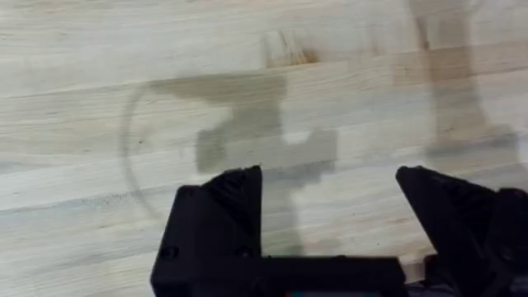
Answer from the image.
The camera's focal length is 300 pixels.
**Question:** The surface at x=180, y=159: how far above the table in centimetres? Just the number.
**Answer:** 0.0

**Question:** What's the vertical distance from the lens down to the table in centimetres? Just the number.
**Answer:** 41.0

